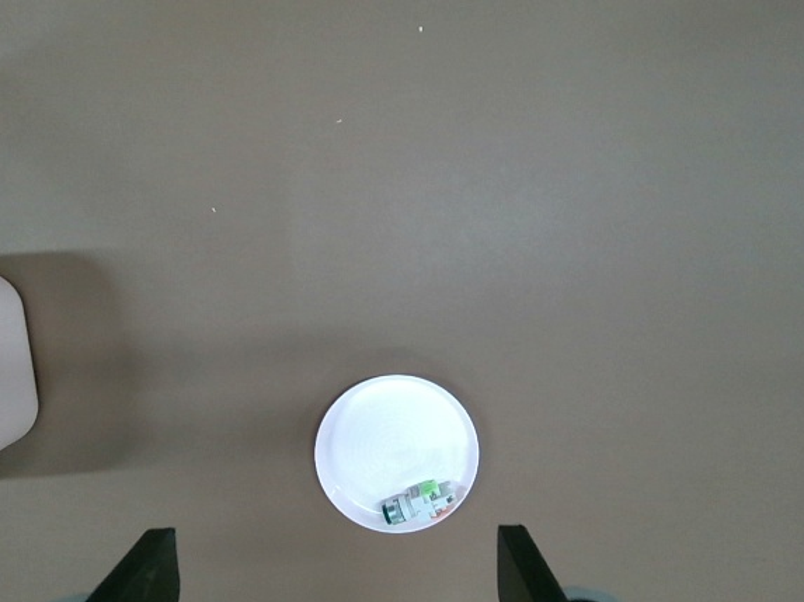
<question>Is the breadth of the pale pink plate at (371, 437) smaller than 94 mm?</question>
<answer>nope</answer>
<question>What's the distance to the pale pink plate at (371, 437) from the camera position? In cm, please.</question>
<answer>61.7</answer>
